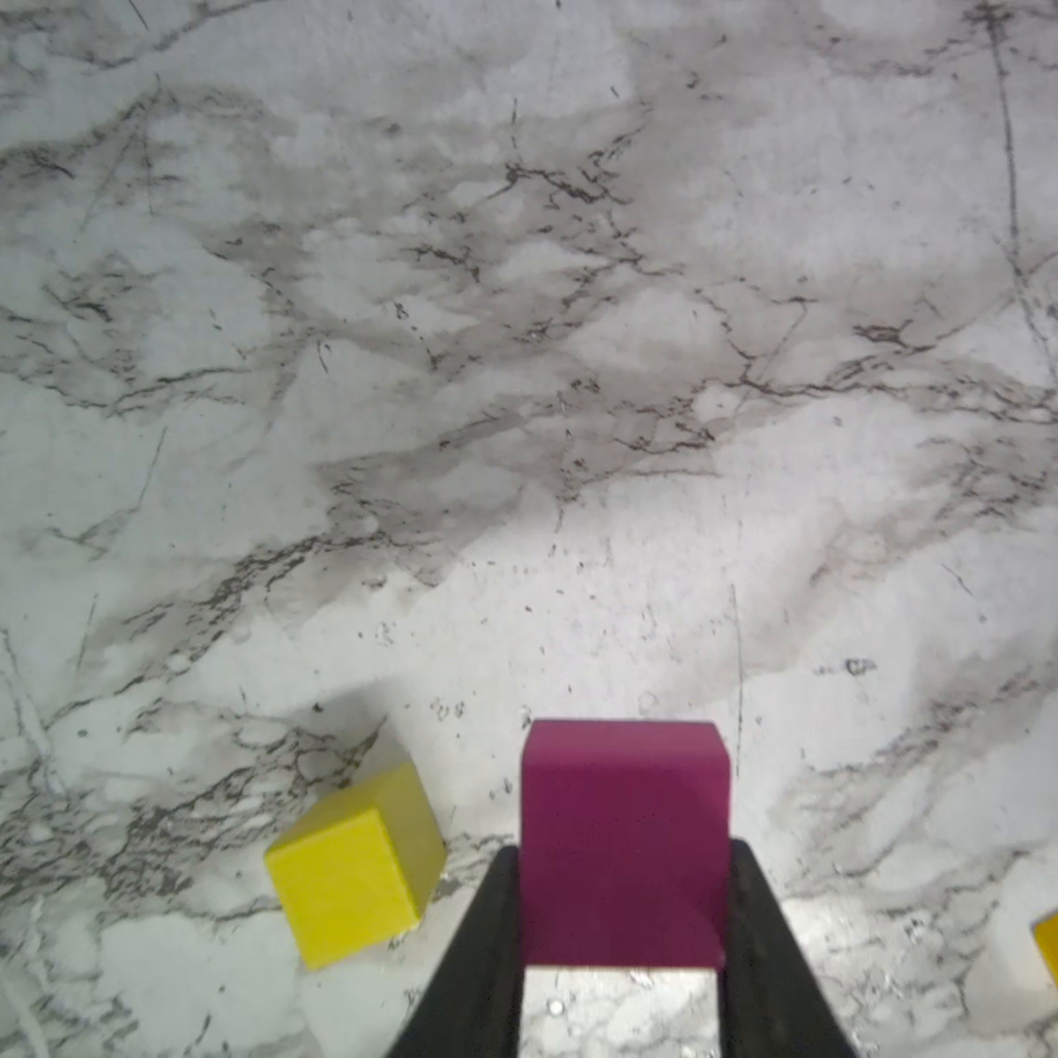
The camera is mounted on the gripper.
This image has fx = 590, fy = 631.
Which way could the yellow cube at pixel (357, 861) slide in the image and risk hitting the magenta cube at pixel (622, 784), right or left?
right
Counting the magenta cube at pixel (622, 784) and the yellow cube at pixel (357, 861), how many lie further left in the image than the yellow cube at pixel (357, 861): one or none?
none
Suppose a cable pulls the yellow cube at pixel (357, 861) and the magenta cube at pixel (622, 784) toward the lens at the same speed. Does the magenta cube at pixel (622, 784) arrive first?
yes
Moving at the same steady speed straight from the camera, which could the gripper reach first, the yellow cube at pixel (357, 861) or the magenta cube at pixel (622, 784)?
the magenta cube
